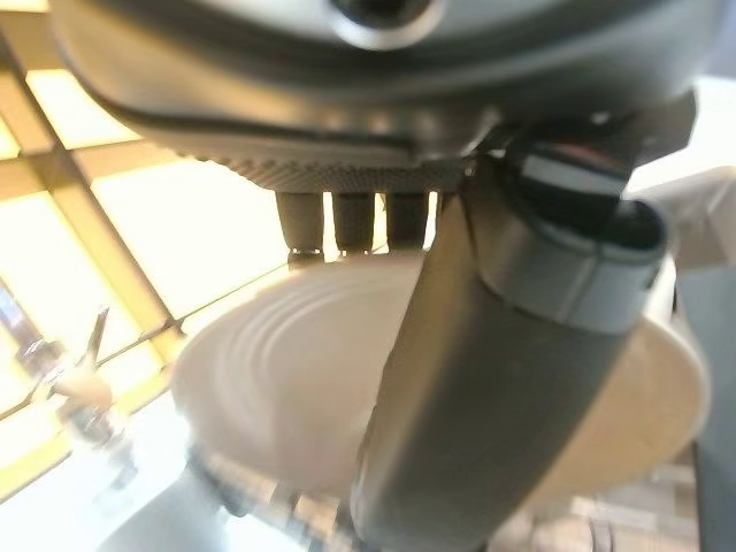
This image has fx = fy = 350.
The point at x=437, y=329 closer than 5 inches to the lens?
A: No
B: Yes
B
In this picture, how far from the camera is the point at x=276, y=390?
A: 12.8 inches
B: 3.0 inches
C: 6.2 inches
C
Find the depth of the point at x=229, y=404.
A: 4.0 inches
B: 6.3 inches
B
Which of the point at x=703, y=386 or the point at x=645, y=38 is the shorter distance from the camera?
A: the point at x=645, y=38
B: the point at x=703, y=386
A
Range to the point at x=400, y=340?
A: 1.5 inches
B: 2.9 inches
B
